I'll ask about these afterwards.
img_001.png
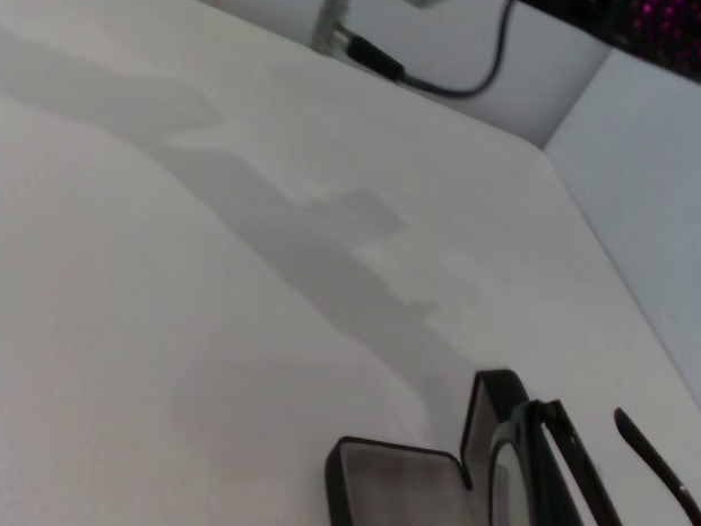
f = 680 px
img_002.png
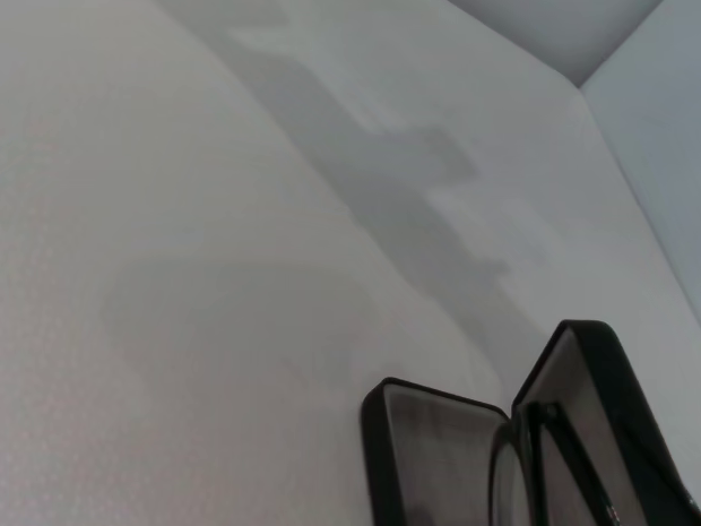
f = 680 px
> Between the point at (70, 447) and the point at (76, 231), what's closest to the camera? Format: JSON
{"result": "point at (70, 447)"}
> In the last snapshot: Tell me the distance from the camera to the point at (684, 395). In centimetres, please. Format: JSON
{"result_cm": 39.7}
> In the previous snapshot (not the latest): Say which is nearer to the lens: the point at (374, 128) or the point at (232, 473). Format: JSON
{"result": "point at (232, 473)"}
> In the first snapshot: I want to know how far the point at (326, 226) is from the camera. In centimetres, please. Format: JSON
{"result_cm": 46.7}
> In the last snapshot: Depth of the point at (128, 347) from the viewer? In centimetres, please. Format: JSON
{"result_cm": 20.8}
